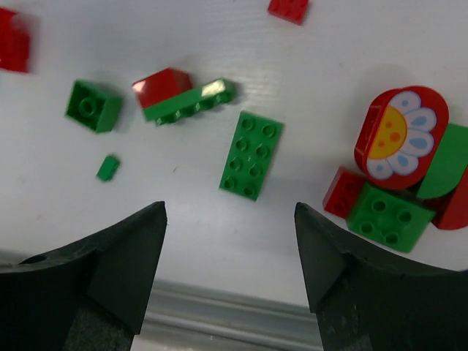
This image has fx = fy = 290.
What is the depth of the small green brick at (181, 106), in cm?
20.9
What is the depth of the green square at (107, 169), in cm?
26.9
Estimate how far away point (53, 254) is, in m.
0.080
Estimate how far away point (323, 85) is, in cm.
20.2
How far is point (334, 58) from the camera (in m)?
0.197
